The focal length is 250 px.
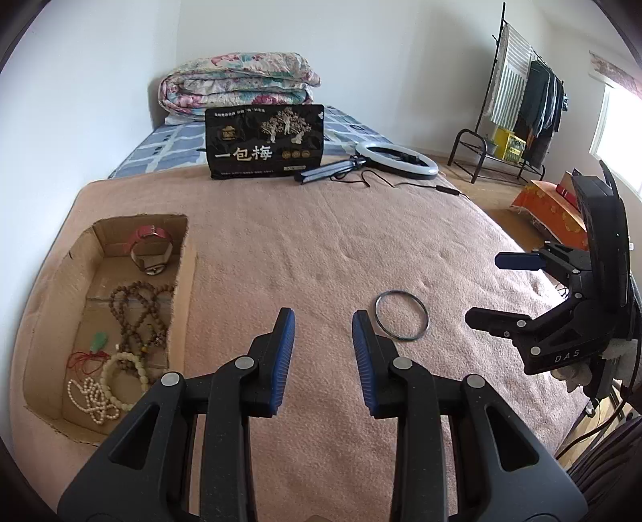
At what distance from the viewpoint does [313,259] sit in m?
0.325

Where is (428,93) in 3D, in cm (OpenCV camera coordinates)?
(85.5, -129.7, 155.9)

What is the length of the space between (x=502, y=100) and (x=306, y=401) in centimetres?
226.4

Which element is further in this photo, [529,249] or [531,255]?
[529,249]

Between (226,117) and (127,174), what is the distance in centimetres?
35.1

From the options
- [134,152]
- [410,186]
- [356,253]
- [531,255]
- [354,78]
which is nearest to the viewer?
[531,255]

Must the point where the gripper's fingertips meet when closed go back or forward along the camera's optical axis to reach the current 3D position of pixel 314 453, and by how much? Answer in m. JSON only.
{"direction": "forward", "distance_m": 0.026}

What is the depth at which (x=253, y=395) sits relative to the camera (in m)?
0.065

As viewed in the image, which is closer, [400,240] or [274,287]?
[274,287]

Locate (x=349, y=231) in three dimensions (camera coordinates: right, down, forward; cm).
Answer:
(4.2, -3.5, 38.0)

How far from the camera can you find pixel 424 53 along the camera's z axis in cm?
130.3

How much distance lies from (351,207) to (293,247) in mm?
158

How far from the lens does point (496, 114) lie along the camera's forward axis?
1.373 meters

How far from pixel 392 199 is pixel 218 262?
35.6cm

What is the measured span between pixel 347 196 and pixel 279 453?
1.390 ft

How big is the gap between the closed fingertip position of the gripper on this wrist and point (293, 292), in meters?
0.153

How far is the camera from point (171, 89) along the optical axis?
2.377 feet

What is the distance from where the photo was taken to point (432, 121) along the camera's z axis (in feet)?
5.738

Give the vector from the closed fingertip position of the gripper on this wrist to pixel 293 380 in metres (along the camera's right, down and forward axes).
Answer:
(-0.026, 0.079, 0.074)

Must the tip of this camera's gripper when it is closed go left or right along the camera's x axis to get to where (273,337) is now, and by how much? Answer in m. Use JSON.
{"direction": "left", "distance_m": 0.019}

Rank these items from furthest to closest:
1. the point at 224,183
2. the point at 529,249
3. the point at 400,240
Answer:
the point at 529,249
the point at 224,183
the point at 400,240

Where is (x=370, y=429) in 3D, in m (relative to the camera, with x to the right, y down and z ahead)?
(0.043, 0.153, 0.175)

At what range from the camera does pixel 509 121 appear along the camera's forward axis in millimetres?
1447

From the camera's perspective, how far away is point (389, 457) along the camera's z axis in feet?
0.507

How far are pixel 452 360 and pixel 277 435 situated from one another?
0.198 meters

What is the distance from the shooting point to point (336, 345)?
237mm

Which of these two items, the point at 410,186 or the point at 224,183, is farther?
the point at 410,186
